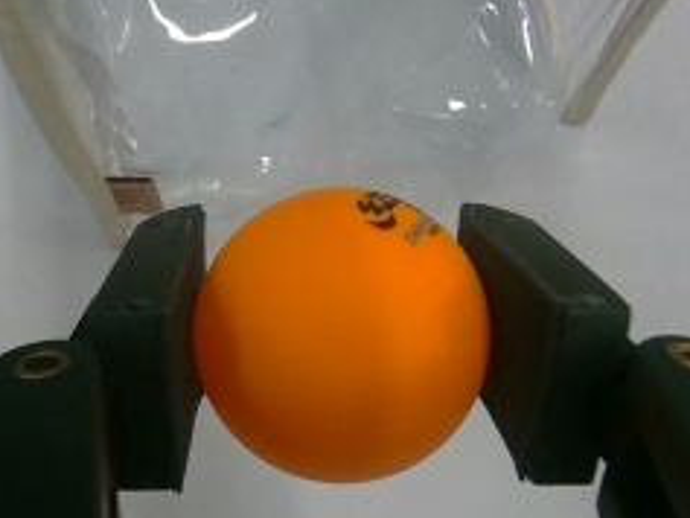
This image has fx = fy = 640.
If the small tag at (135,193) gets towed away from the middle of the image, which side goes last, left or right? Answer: right
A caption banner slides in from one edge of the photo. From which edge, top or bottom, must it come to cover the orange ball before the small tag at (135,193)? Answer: bottom
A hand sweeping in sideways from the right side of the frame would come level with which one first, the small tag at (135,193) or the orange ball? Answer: the orange ball
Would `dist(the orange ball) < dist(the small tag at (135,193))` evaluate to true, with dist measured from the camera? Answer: yes
